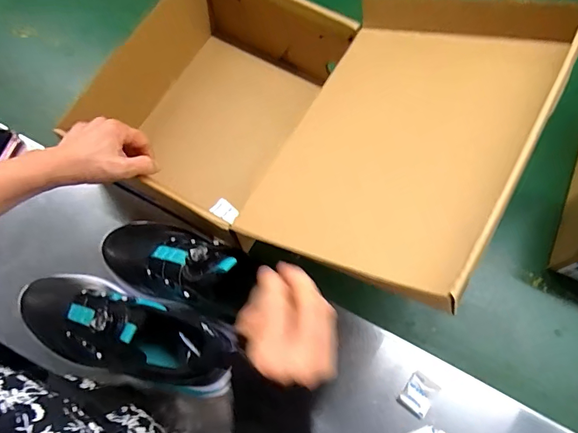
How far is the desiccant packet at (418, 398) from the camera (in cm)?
48.9
